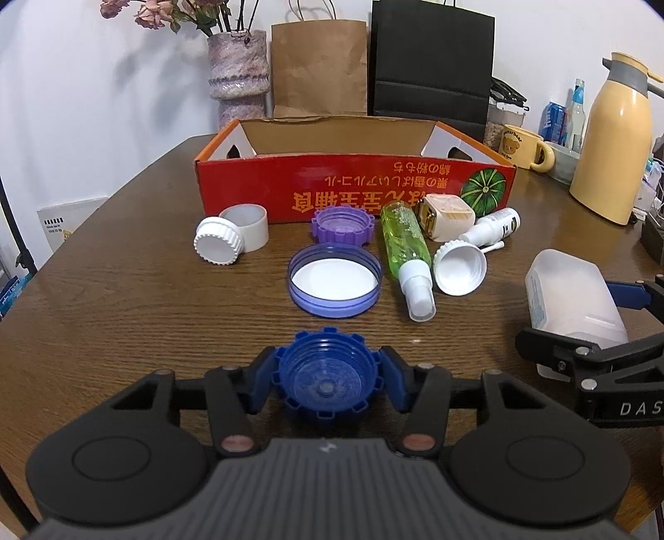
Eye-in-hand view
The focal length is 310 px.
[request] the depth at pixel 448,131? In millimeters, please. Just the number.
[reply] 424
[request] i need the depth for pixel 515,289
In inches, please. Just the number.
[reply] 9.1
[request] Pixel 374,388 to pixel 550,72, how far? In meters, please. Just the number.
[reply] 0.952
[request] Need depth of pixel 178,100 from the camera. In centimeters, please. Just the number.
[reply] 63.5
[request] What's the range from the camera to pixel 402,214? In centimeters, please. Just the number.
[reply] 25.8
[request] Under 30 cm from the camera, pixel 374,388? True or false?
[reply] True.
